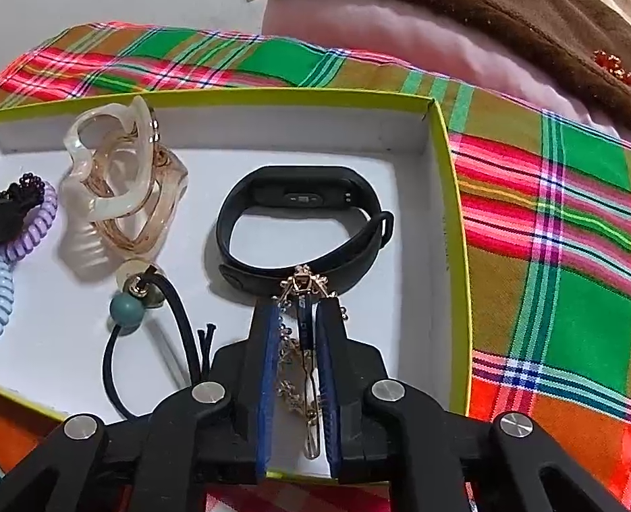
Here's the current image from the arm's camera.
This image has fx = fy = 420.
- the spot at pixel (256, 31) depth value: 107 centimetres
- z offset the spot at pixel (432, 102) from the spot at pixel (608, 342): 3 centimetres
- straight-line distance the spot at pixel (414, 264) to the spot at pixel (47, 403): 15 centimetres
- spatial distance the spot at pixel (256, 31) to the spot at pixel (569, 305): 118 centimetres
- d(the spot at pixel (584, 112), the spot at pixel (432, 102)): 20 centimetres
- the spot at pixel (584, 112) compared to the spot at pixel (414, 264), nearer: the spot at pixel (414, 264)
